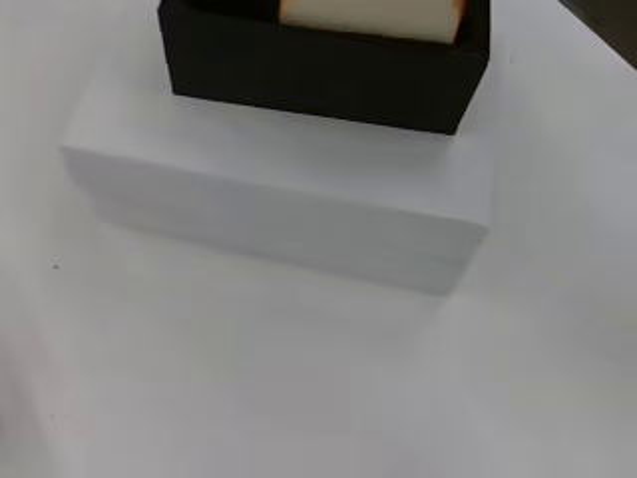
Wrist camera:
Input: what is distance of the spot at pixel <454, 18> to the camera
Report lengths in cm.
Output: Maybe 34.1 centimeters.
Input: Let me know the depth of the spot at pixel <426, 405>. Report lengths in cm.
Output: 42.8 centimeters from the camera.
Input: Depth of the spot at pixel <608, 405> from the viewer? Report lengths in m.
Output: Roughly 0.439 meters.
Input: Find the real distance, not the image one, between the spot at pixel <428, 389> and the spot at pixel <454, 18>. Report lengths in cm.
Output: 24.9 centimeters or so.
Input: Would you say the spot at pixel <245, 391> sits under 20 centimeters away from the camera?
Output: No.
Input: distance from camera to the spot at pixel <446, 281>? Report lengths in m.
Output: Looks like 0.450 meters.
